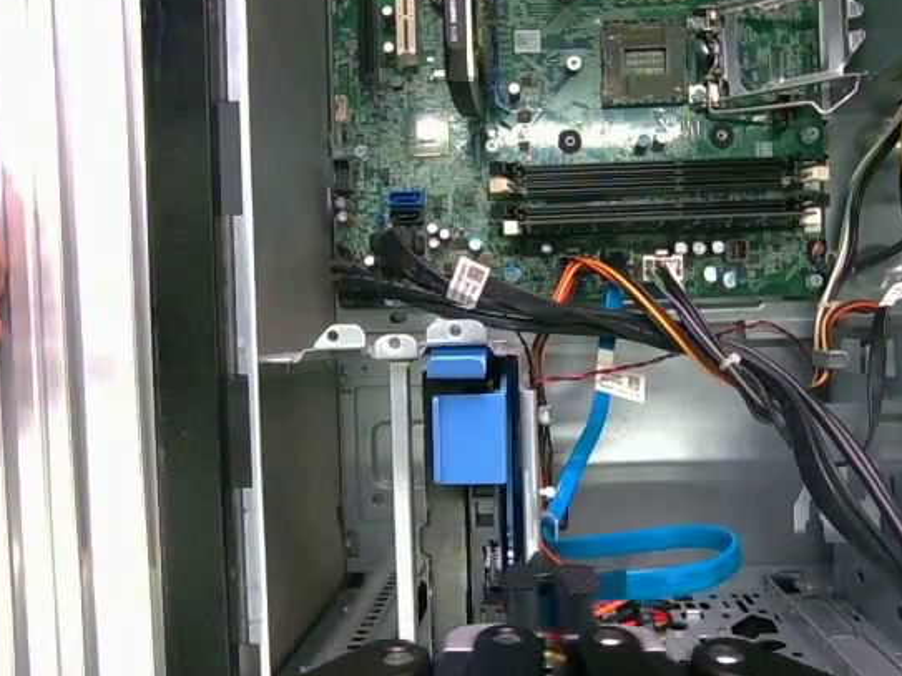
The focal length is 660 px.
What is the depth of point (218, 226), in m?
0.181
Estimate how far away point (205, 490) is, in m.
0.179
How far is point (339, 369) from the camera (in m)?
0.348
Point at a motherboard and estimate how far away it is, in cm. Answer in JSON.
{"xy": [524, 118], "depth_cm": 33.0}
